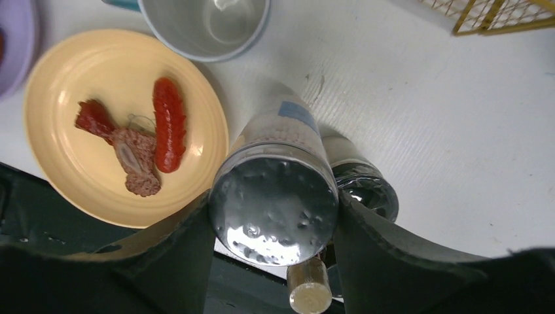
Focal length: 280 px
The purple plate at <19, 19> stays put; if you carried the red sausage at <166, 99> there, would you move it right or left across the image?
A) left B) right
A) left
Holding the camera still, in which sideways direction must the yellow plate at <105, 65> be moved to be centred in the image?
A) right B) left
A) right
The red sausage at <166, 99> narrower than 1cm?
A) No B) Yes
A) No
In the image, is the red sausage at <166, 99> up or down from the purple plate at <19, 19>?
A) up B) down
B) down
